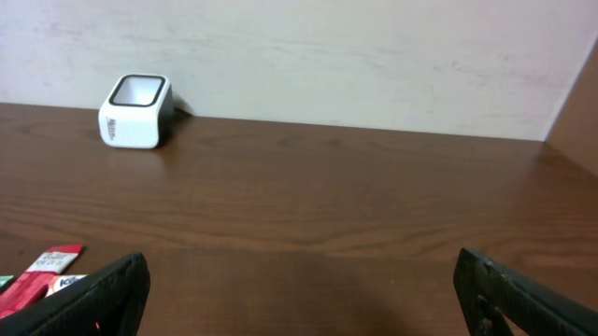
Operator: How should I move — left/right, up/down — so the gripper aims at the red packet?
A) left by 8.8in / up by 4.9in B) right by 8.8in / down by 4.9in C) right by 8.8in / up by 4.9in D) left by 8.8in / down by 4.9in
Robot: D
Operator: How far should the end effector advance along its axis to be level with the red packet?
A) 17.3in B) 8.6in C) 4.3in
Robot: C
